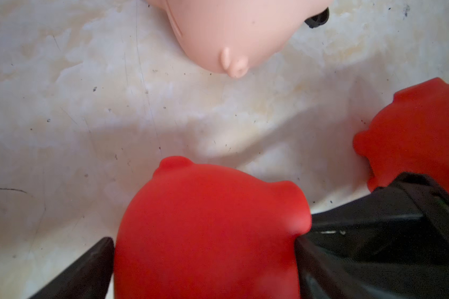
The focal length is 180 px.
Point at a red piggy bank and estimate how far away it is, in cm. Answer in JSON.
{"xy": [212, 225], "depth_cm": 7.5}
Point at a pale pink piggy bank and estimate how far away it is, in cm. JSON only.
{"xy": [233, 25], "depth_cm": 10.4}
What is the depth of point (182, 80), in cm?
17.0
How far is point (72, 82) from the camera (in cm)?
14.6
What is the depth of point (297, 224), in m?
0.09
